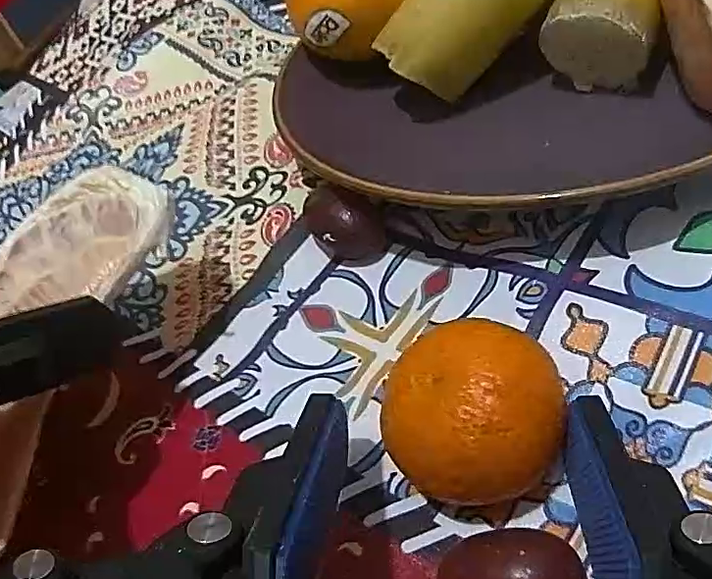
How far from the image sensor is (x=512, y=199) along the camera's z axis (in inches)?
5.28

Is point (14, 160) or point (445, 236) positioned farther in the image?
point (14, 160)

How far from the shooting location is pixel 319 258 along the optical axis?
0.182 m

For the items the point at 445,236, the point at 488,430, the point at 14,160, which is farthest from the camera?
the point at 14,160

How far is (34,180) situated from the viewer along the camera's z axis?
24.3 centimetres

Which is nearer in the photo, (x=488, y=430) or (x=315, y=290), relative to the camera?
(x=488, y=430)

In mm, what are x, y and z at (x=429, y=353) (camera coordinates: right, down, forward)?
(14, 12, 114)

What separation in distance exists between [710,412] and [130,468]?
0.464 feet

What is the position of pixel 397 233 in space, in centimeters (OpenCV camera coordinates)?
(1.2, -1.6, 17.7)

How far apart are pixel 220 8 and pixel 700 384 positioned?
26.9cm

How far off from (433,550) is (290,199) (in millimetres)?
120

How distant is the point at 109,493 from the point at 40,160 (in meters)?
0.178

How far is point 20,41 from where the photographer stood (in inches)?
36.15

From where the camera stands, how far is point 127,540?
13.6 cm

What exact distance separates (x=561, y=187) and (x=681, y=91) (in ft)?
0.217

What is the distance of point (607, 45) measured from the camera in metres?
0.160

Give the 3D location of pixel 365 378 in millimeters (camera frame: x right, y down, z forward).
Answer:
(2, 22, 148)

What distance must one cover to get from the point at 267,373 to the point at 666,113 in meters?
0.138

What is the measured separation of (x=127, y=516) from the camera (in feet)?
0.462

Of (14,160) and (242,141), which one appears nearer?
(242,141)

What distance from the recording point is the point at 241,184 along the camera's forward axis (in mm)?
212

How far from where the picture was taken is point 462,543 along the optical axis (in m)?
0.107

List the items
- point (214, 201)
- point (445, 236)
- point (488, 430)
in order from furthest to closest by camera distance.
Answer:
1. point (214, 201)
2. point (445, 236)
3. point (488, 430)
